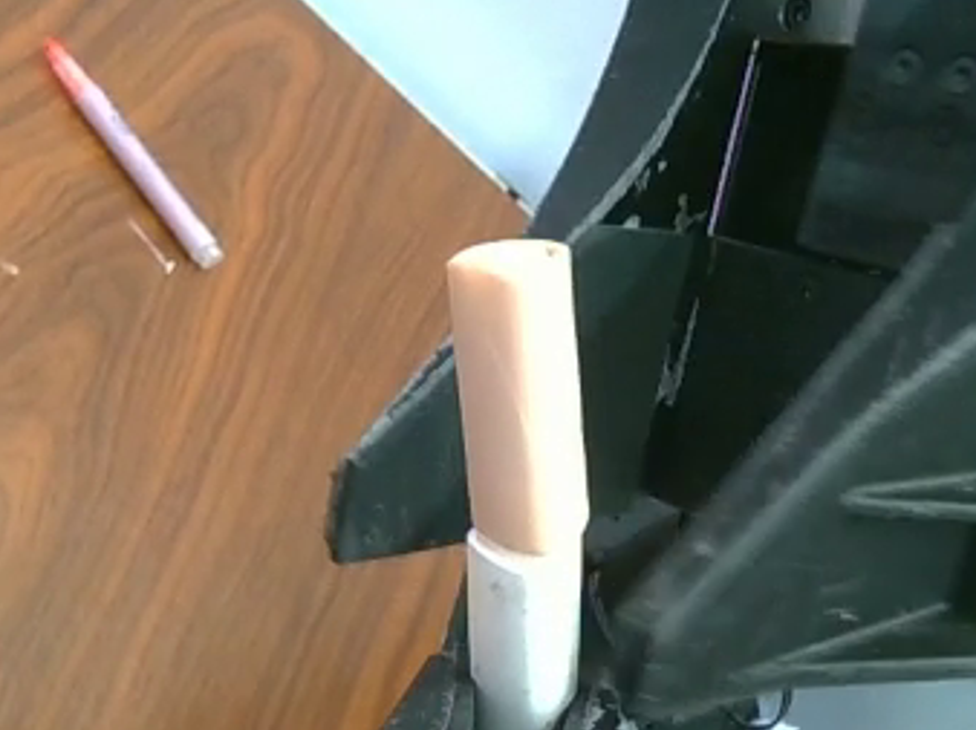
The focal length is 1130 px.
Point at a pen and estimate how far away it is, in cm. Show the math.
Position in the image: (168, 203)
Opposite edges: (47, 45), (215, 264)
Span in the image = √((215 - 47)² + (264 - 45)²) = 276 px
Actual span ≈ 10.6 cm
Depth = focal length · actual span / span in the image = 1130 · 10.6 / 276 = 43.4 cm
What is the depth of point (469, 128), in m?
0.689
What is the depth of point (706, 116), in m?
0.180
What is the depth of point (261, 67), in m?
0.536
